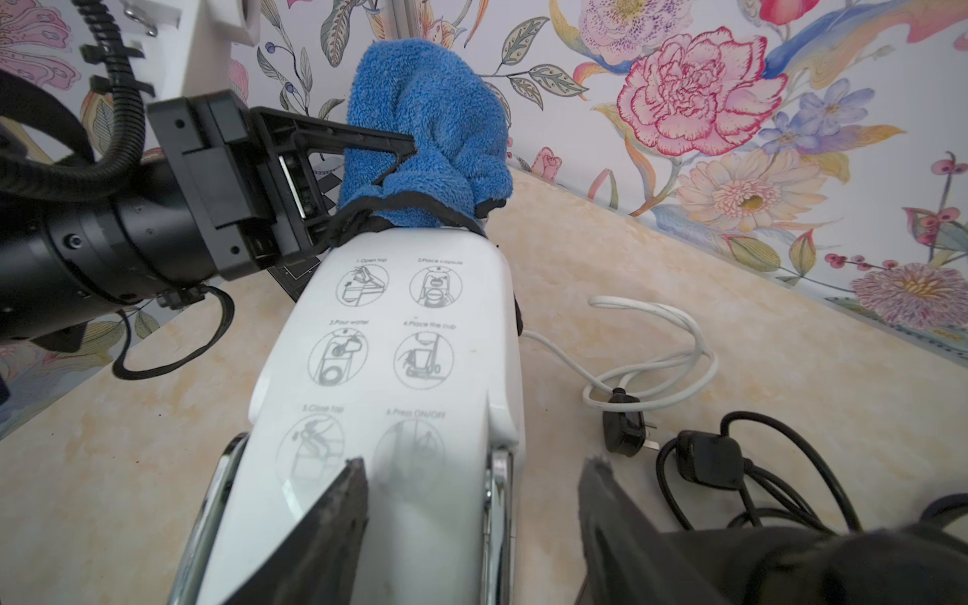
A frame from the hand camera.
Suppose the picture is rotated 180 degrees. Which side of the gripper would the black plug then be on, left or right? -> Left
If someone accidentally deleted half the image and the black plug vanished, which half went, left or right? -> Right
